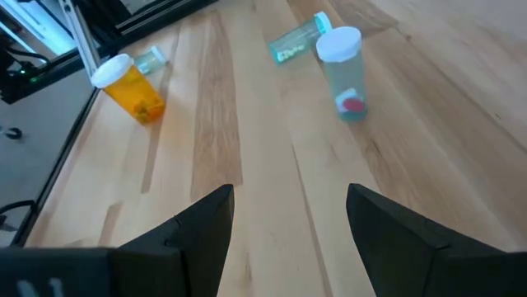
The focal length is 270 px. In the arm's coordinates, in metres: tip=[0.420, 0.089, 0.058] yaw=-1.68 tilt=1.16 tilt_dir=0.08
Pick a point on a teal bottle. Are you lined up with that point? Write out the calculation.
Teal bottle: pixel (342, 73)
Where the gripper would land if lowered vertically: (329, 251)
Offset right in the image ≈ 0.036 m
Offset up in the image ≈ 0.088 m
Image right, in the arm's axes = (cos(yaw), sin(yaw)) = (cos(-1.68), sin(-1.68)) = (-0.109, -0.994)
Image up, in the arm's axes = (-sin(yaw), cos(yaw)) = (0.994, -0.109)
Move = offset right × image right + offset up × image up = 0.036 × (-0.109, -0.994) + 0.088 × (0.994, -0.109) = (0.084, -0.045) m
New position = tip + move = (0.420, 0.089) + (0.084, -0.045) = (0.504, 0.044) m
Length of the move = √(0.084² + (-0.045)²) = 0.095 m
Lined up (within 0.02 m)? 0.095 ≥ 0.02, so no
